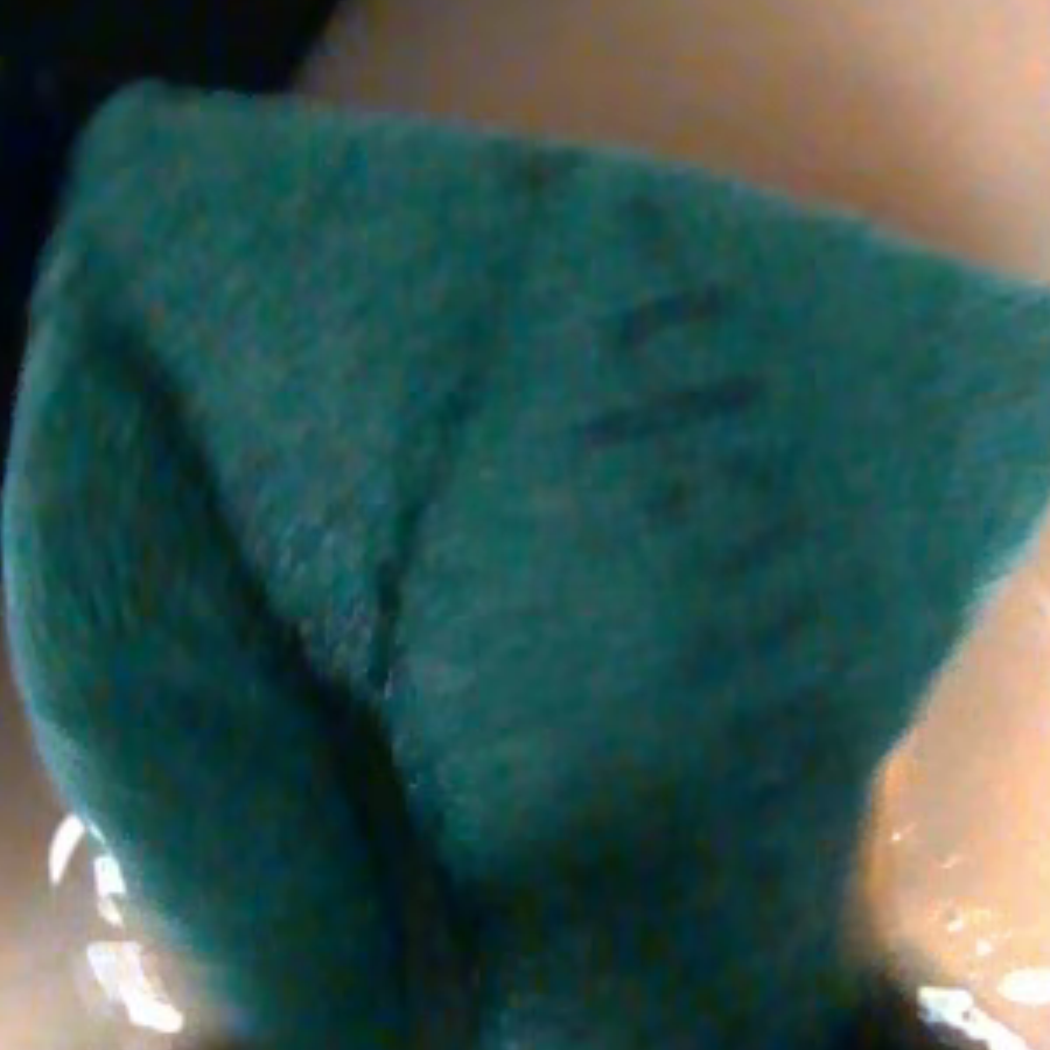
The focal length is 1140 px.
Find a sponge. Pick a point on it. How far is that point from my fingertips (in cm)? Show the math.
Where the fingertips would meet: at (583, 979), depth ≈ 9.5 cm
Sponge: at (540, 456), depth ≈ 7.8 cm
Ahead = object depth − fingertip depth = 7.8 − 9.5 = -1.7 cm
Right of the fingertips ≈ -0.3 cm
Down from the fingertips ≈ -4.2 cm
Distance = √(ahead² + right² + down²) = √((-1.7)² + (-0.3)² + (-4.2)²) = 4.5 cm
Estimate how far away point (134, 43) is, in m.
0.07
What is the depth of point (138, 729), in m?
0.08
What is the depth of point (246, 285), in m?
0.08
